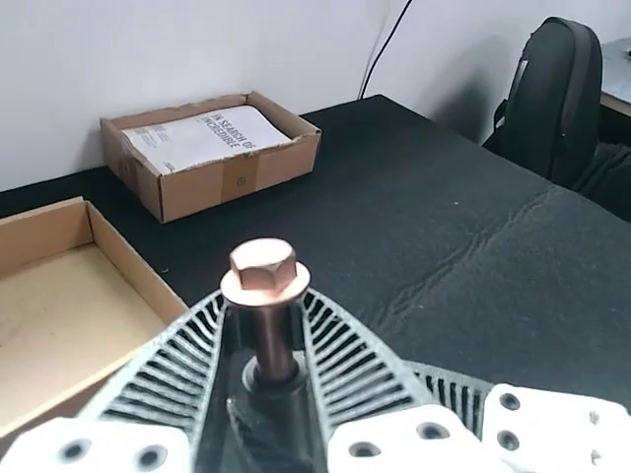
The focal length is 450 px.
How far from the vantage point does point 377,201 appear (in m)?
0.493

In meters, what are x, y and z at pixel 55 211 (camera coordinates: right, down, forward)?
(-0.209, -0.016, 0.375)

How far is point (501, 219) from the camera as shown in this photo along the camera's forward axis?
49.6cm

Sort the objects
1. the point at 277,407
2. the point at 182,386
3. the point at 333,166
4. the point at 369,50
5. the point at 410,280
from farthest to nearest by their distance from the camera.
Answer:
the point at 369,50, the point at 333,166, the point at 410,280, the point at 277,407, the point at 182,386

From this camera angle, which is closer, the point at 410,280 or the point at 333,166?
the point at 410,280

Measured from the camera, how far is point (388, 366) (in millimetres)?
94

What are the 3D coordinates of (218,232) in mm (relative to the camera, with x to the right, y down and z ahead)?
(-86, 2, 434)

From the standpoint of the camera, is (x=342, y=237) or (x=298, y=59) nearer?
(x=342, y=237)

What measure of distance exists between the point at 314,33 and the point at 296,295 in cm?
58.3

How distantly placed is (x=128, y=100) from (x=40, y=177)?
12.3 cm

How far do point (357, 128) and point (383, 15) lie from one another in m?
0.220

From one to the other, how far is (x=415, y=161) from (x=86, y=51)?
1.254 feet

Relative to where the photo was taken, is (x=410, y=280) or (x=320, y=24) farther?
(x=320, y=24)

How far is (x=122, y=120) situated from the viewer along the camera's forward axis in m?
0.491

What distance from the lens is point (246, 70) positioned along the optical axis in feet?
1.898

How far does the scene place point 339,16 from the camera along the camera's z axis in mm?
635

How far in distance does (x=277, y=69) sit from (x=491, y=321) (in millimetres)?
422

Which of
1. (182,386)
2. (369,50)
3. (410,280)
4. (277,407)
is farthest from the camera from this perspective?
(369,50)

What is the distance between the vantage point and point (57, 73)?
436mm

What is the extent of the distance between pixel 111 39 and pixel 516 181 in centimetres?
48.2

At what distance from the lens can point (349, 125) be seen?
0.602 m

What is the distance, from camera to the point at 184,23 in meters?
0.495

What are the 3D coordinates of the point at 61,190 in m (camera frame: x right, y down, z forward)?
(-0.243, -0.039, 0.447)
